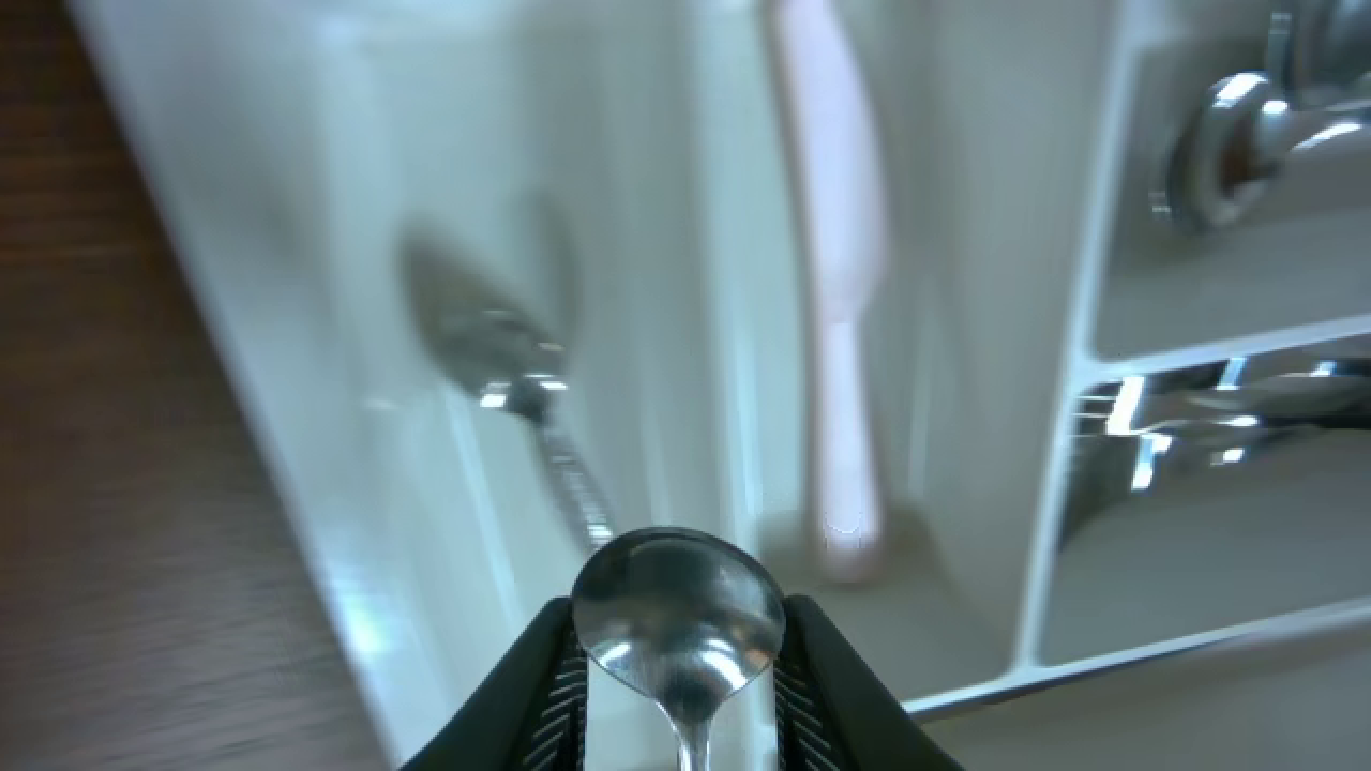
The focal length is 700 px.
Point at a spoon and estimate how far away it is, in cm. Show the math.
Pixel: (678, 613)
Endpoints: (618, 540), (738, 688)
Size in the image = √((738 − 618)² + (688 − 540)²) = 191 px
Real size ≈ 2.5 cm
Depth = focal length × real size ÷ size in the image = 700 × 2.5 ÷ 191 = 9.2 cm
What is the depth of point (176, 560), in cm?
19.4
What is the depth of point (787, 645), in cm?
8.4
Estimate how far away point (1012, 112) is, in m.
0.147
